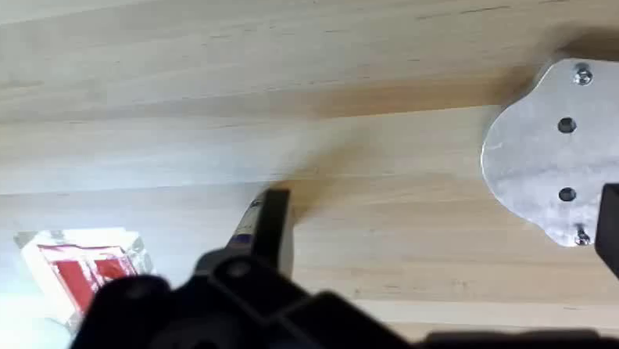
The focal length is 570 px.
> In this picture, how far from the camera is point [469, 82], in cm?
47.1 cm
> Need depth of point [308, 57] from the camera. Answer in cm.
49.8 cm
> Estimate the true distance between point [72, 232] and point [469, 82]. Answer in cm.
50.1 cm
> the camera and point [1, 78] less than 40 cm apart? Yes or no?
no
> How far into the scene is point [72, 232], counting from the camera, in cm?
70.7 cm
